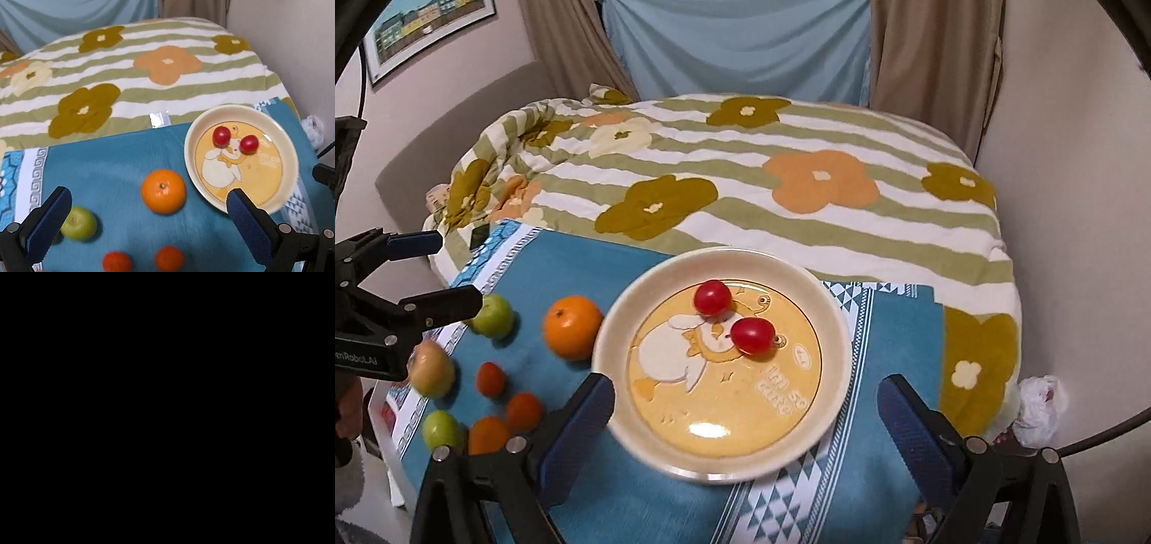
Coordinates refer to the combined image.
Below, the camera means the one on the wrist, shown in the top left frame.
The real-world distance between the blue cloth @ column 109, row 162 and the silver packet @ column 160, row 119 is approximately 12 in.
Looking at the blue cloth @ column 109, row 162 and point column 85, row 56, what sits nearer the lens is the blue cloth @ column 109, row 162.
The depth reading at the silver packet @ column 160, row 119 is 23 in.
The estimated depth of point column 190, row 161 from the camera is 10 in.
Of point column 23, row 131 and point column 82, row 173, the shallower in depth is point column 82, row 173.
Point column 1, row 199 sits 9 in from the camera.
